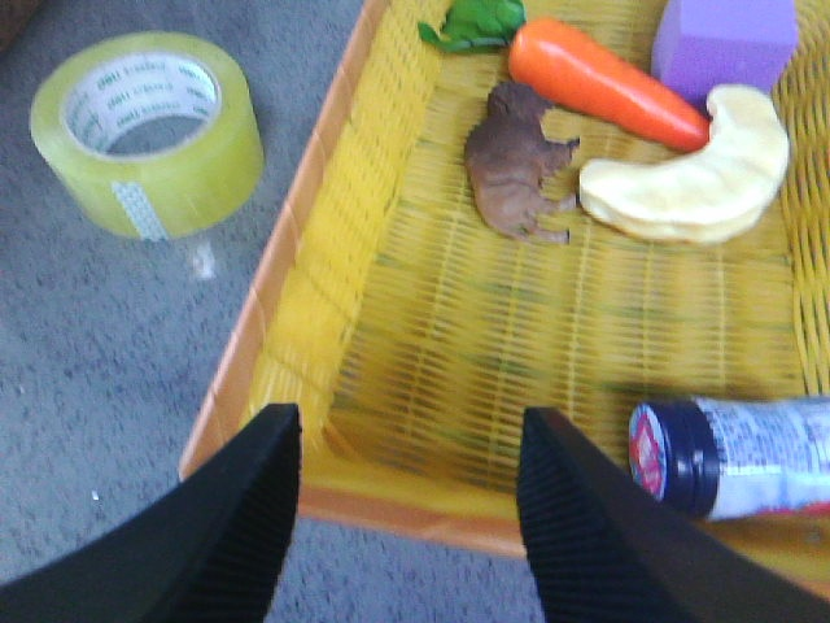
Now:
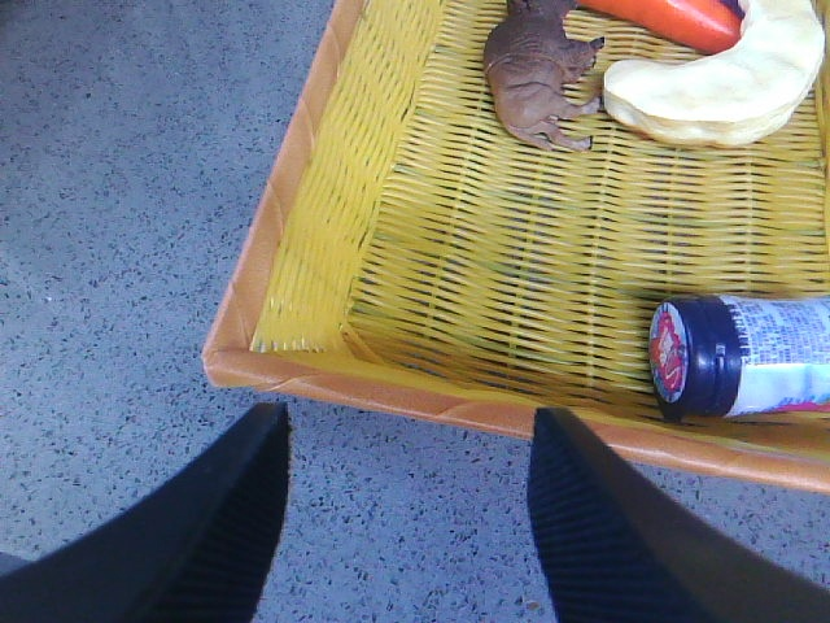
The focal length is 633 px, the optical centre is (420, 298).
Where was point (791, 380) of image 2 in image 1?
[767, 488]
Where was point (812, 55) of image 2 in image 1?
[778, 162]
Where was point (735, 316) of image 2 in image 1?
[712, 423]
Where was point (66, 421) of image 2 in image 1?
[34, 522]
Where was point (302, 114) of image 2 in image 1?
[288, 220]
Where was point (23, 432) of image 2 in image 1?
out of view
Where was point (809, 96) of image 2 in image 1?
[776, 196]
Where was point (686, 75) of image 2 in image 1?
[659, 177]
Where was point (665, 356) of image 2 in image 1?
[645, 458]
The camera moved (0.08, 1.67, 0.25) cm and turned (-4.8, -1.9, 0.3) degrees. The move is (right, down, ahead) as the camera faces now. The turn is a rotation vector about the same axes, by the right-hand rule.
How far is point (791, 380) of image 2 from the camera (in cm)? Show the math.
Same point in image 1: (767, 488)
Lens distortion: small
Corrected for the turn = (767, 488) rotated by (4.8, 1.9, -0.3) degrees = (788, 433)
Parallax in y = 433 - 380 = 53 px
Pixels from centre = 433 - 298 = 135 px
Depth = (focal length * move down - pixels from centre * move ahead) / parallax = (633 * 1.67 - 135 * 0.25) / 53 = (1057.11 - 33.75) / 53 = 1023.36 / 53 = 19.3 cm
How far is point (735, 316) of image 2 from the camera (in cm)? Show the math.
Same point in image 1: (712, 423)
Lens distortion: small
Corrected for the turn = (712, 423) rotated by (4.8, 1.9, -0.3) degrees = (734, 369)
Parallax in y = 369 - 316 = 53 px
Pixels from centre = 369 - 298 = 71 px
Depth = (focal length * move down - pixels from centre * move ahead) / parallax = (633 * 1.67 - 71 * 0.25) / 53 = (1057.11 - 17.75) / 53 = 1039.36 / 53 = 19.6 cm
